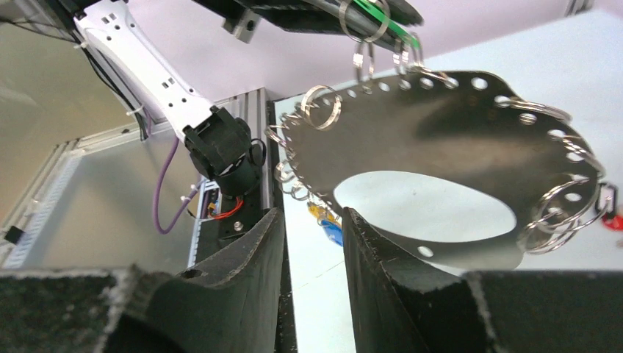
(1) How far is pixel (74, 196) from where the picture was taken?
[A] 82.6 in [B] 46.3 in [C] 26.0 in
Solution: [C] 26.0 in
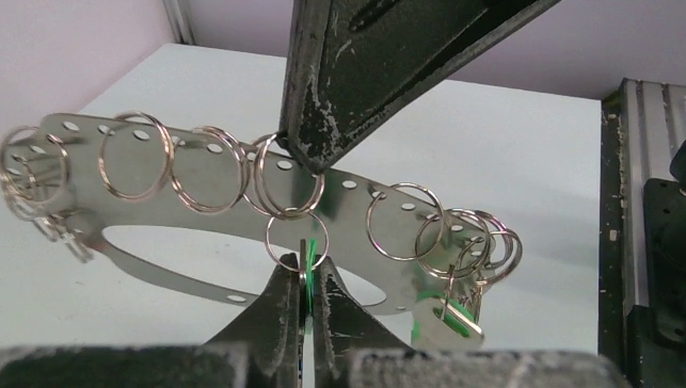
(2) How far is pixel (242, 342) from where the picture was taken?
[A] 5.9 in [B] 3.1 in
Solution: [B] 3.1 in
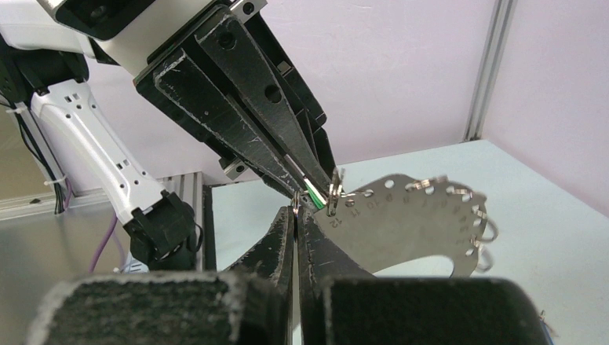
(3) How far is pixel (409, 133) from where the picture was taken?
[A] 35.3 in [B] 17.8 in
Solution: [A] 35.3 in
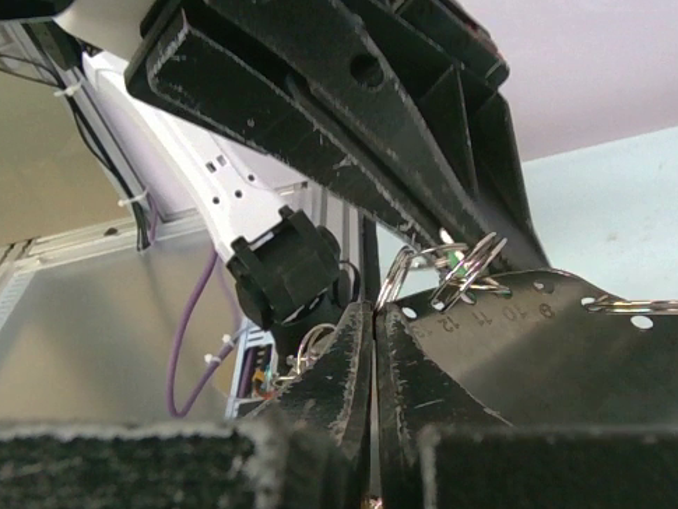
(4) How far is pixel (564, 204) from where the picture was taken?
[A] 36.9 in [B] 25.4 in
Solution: [B] 25.4 in
